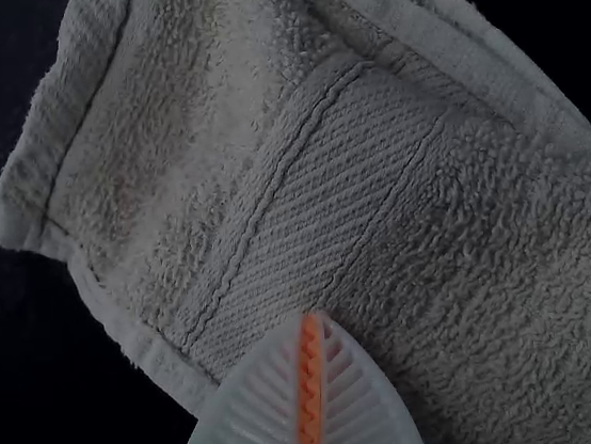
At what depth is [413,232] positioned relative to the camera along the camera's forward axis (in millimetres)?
126

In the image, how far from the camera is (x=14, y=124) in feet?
0.814

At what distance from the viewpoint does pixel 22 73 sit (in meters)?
0.264

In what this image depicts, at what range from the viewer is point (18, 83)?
261mm

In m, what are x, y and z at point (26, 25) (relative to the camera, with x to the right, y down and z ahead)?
(-0.154, -0.113, 0.286)

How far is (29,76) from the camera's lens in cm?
25.8

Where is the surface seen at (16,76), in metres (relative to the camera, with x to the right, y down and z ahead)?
(-0.146, -0.077, 0.266)

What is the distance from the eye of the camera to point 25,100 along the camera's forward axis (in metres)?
0.251

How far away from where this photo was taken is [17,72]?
0.879 feet

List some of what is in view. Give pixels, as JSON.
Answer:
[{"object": "towel", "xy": [399, 208]}]

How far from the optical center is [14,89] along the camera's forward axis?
0.860ft
